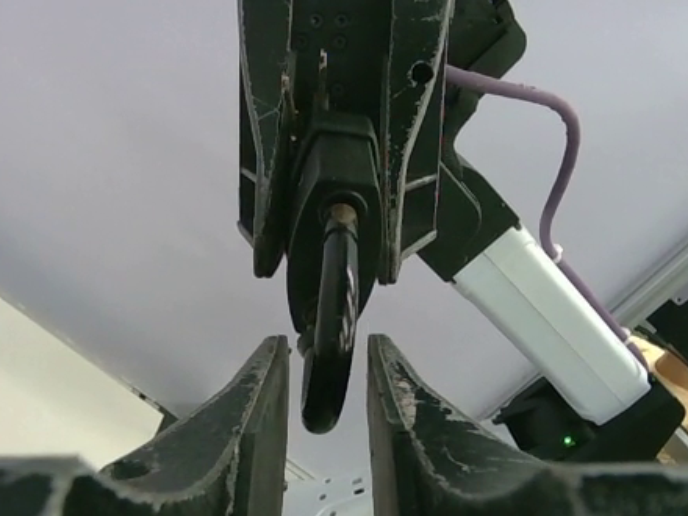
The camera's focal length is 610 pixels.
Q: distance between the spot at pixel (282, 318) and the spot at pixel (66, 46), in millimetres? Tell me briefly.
I'd say 390 mm.
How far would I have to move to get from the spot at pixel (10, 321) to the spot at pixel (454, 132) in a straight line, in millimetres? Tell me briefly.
Just about 537 mm.
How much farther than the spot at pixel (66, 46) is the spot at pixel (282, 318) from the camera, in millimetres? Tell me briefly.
Roughly 117 mm farther from the camera.
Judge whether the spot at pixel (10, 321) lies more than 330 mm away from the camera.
Yes
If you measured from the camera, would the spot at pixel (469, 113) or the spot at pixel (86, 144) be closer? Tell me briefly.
The nearer one is the spot at pixel (469, 113).
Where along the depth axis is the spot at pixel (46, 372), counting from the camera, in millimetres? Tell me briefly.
It's about 626 mm away.
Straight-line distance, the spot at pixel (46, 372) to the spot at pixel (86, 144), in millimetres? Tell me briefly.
I'd say 254 mm.
